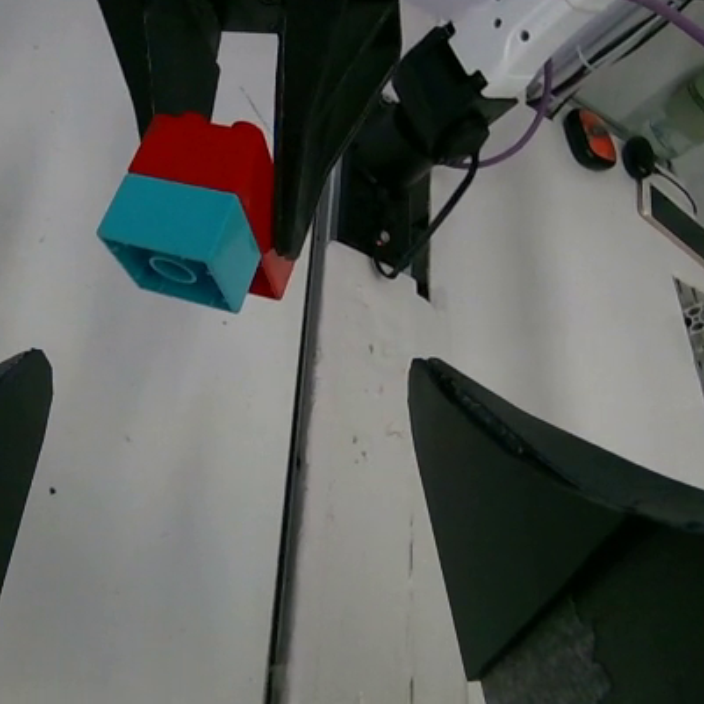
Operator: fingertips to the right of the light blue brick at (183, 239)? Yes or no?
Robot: Yes.
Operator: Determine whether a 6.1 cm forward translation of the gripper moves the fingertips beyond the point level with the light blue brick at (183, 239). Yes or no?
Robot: Yes.
